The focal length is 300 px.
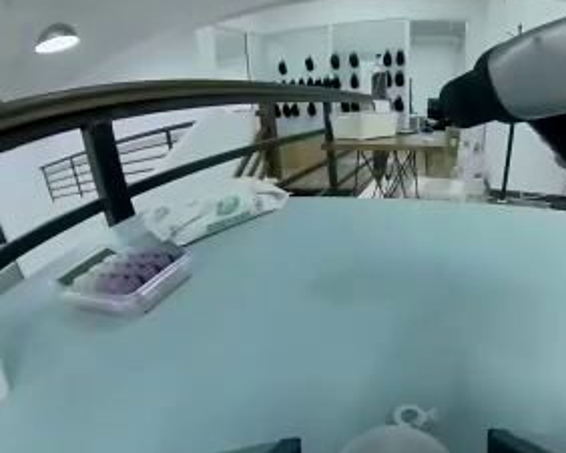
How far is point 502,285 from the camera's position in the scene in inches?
7.82

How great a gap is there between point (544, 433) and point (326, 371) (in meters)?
0.122

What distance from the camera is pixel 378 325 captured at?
18.9cm

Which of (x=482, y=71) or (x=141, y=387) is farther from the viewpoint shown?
(x=141, y=387)

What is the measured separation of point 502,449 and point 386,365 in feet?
0.337

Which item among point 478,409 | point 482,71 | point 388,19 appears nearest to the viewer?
point 482,71

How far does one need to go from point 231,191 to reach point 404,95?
16.203ft

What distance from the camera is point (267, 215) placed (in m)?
0.465

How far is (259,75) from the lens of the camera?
516.7cm

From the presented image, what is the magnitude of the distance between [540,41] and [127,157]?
558.9 cm

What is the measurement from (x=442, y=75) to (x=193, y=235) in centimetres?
526.0

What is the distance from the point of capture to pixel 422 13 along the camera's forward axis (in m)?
3.679

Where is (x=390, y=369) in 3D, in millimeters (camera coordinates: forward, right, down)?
(149, 57, 80)

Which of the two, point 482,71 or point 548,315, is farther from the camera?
point 548,315

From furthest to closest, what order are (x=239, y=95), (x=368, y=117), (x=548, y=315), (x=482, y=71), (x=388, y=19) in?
1. (x=388, y=19)
2. (x=368, y=117)
3. (x=239, y=95)
4. (x=548, y=315)
5. (x=482, y=71)

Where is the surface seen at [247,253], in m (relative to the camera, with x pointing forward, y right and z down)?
(0.344, -0.039, 0.029)

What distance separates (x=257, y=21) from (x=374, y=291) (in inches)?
211.82

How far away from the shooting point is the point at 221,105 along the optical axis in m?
0.998

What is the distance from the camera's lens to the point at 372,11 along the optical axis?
3930 mm

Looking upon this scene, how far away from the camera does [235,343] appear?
0.203m

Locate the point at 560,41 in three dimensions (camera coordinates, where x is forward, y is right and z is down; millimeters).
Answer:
(55, 67, -55)

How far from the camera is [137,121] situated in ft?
15.276
